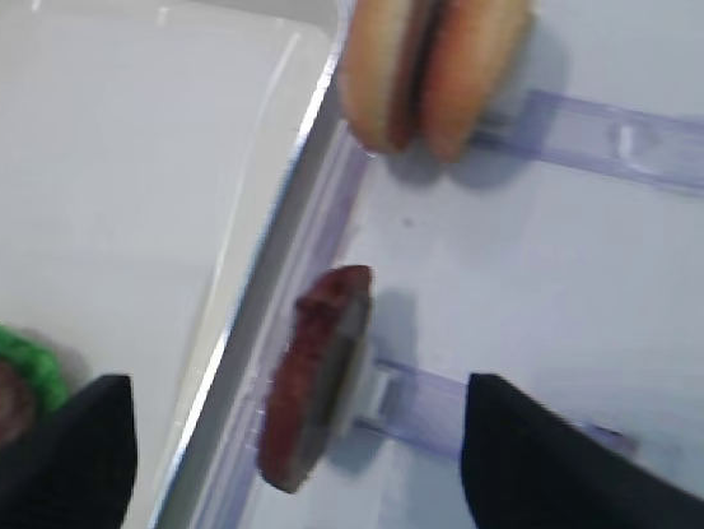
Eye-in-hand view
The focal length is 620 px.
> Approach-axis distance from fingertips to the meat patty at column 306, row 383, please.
Still 7 centimeters.
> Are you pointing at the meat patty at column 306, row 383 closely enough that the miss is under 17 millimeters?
no
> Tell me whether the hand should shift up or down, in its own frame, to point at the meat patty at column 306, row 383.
You'd move down.
